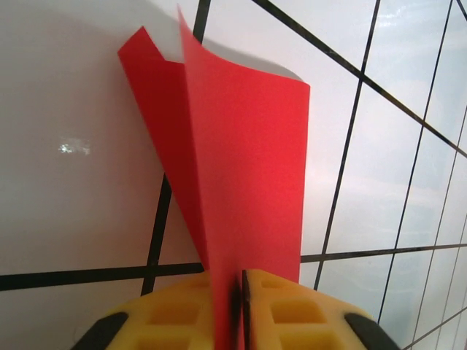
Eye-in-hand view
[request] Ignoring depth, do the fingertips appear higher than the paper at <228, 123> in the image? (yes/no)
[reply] no
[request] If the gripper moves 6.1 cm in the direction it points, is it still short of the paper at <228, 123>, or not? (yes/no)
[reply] no
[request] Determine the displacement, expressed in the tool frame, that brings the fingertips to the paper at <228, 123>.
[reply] 0.3 cm to the left, 4.6 cm up, 2.4 cm forward
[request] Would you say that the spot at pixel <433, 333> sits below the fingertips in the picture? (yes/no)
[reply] yes
